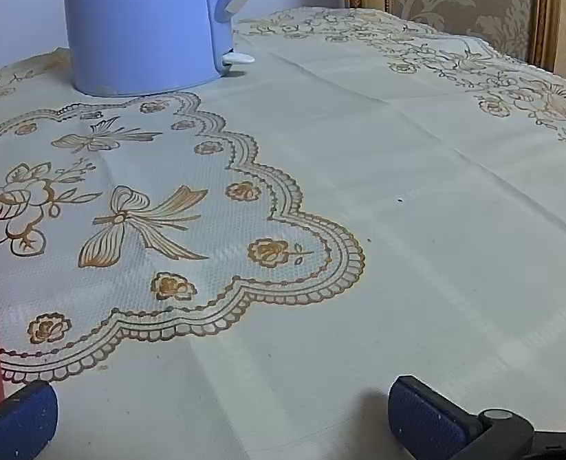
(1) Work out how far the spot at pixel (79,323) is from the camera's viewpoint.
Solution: about 18.3 centimetres
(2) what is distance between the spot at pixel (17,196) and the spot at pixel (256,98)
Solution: about 19.5 centimetres
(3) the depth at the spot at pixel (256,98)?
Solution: about 38.4 centimetres
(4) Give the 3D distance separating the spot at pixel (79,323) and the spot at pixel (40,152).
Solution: about 17.8 centimetres
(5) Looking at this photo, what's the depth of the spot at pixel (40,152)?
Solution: about 31.3 centimetres
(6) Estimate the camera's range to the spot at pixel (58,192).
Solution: about 26.5 centimetres
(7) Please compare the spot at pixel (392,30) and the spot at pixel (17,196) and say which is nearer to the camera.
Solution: the spot at pixel (17,196)
